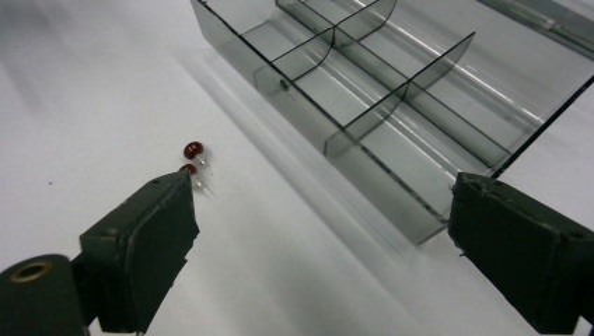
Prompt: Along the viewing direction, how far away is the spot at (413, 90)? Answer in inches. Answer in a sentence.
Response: The spot at (413, 90) appears at a camera distance of 6.6 in.

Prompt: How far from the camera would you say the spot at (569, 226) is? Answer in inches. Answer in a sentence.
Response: The distance between the lens and the spot at (569, 226) is 2.4 in.

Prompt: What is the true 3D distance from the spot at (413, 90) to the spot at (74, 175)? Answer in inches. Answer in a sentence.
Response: As the crow flies, the spot at (413, 90) to the spot at (74, 175) is 7.7 in.

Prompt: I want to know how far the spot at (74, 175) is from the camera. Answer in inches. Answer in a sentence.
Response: The spot at (74, 175) appears at a camera distance of 6.7 in.

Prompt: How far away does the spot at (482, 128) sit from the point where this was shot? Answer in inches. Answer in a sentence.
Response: By my estimate, the spot at (482, 128) is 6.9 in from the camera.

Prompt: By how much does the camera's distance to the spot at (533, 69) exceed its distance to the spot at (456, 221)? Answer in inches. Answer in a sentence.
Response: The depth gap between the spot at (456, 221) and the farther spot at (533, 69) is 3.6 in.

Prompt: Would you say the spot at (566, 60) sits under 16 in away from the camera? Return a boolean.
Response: True

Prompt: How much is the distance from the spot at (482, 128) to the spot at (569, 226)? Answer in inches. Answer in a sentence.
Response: Between the spot at (482, 128) and the spot at (569, 226), the distance is 5.1 in.

